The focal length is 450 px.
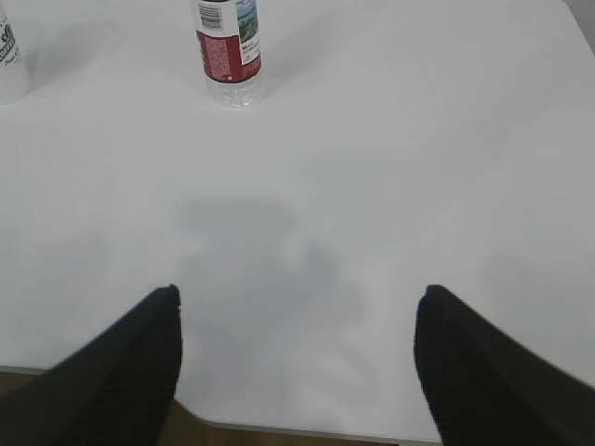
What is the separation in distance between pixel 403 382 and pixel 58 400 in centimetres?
29.3

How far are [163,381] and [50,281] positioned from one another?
325 millimetres

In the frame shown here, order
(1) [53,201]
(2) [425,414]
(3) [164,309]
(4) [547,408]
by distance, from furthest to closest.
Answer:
(1) [53,201], (2) [425,414], (3) [164,309], (4) [547,408]

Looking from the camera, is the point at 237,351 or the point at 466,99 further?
the point at 466,99

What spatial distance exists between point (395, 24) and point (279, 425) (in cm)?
51.1

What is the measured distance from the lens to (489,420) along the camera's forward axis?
3.15 inches

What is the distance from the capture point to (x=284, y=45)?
0.580m

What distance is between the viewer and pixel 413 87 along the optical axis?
52.9cm

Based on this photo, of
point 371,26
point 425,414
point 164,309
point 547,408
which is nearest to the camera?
point 547,408

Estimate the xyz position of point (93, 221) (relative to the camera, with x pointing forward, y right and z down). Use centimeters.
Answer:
(41.2, -18.5, 1.4)

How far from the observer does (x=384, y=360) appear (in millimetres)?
334

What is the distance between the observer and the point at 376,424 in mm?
307

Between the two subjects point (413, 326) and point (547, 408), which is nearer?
point (547, 408)

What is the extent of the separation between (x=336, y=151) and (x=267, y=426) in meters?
0.264

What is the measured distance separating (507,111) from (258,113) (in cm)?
27.2

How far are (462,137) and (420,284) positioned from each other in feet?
0.611

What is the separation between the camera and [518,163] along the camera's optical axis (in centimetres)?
45.4

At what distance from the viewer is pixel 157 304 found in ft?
0.331

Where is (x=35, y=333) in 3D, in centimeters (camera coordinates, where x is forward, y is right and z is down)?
(34.8, -19.9, 9.6)

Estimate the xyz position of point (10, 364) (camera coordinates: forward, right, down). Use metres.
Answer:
(0.334, -0.210, 0.116)

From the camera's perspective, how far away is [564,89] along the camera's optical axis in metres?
0.523

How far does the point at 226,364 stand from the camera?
33.2 centimetres
